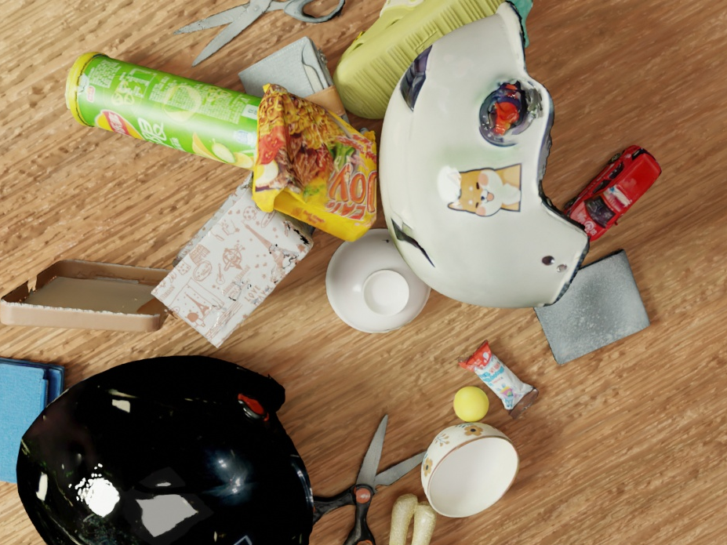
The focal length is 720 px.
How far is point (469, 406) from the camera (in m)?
0.799
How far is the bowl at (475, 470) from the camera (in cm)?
81.3
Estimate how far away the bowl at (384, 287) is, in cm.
76.7
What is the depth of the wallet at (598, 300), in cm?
82.4
